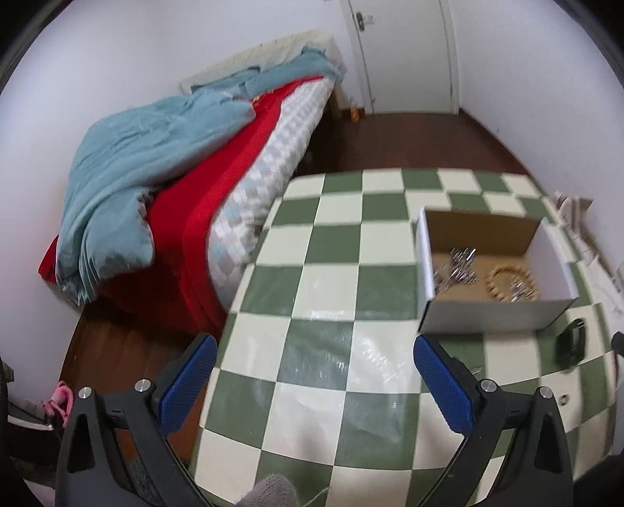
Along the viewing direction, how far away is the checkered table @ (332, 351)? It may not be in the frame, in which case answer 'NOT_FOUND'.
25 cm
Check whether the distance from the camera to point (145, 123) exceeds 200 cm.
no
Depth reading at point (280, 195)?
46 cm
